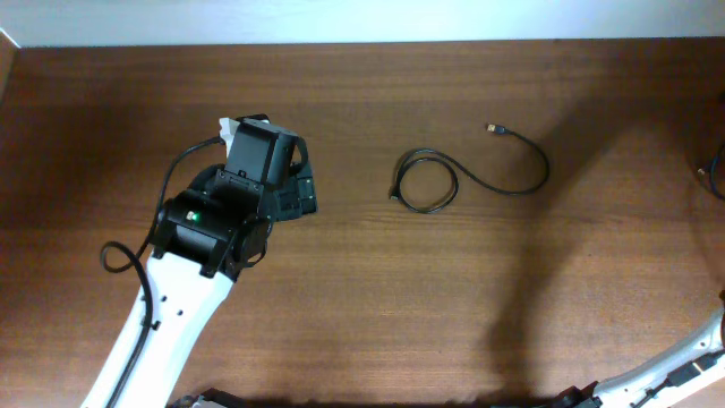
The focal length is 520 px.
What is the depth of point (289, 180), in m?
0.621
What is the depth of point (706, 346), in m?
0.598
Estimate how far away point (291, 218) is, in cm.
63.2
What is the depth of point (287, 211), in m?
0.630
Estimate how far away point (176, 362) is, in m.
0.429
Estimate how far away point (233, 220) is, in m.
0.446
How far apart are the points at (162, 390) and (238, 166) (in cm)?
20.6
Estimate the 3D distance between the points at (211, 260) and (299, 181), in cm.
22.8
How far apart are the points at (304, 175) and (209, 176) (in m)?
0.116
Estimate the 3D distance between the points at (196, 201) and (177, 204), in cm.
1.6
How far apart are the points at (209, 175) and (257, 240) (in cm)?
18.9
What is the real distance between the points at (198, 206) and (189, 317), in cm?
9.5
